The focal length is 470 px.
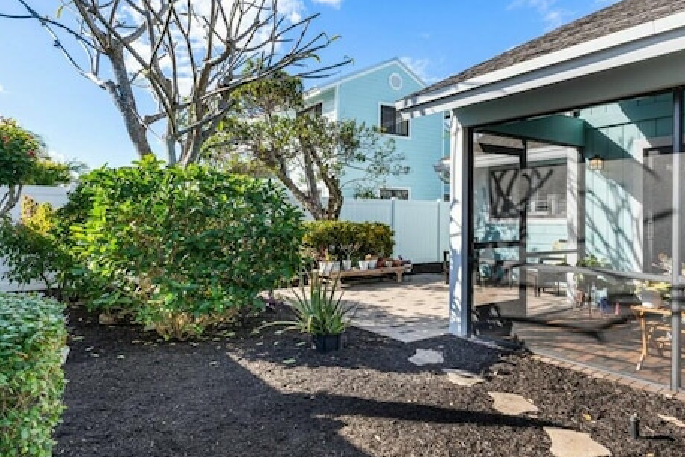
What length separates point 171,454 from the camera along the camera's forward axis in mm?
2900

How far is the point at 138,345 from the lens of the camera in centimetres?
544

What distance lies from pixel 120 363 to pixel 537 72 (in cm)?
477

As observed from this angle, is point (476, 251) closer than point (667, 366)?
No

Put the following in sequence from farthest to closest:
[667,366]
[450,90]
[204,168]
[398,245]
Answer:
1. [398,245]
2. [204,168]
3. [450,90]
4. [667,366]

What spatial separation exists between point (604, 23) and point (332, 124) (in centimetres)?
751

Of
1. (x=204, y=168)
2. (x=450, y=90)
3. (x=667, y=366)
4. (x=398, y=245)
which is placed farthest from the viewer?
(x=398, y=245)

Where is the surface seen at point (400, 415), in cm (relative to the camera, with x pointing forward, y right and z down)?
(328, 41, 132)

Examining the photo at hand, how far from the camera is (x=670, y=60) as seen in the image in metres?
3.52

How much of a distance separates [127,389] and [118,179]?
2427 millimetres

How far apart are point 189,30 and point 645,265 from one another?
6510 mm

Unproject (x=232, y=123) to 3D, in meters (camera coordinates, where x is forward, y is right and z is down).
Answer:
(10.75, -2.37, -2.32)

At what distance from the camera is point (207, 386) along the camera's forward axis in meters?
4.08

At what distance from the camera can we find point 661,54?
3257 millimetres

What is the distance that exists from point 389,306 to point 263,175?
5944mm

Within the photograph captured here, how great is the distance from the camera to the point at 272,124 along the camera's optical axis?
429 inches

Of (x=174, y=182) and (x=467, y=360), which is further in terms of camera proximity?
(x=174, y=182)

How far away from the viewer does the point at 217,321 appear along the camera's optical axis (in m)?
5.91

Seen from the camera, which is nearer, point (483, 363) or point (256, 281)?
point (483, 363)

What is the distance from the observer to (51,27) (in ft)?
22.0

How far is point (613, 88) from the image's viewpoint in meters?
3.97

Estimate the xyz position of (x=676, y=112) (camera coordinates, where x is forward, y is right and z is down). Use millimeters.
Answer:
(3565, 2715, -942)

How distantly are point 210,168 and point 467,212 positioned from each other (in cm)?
310
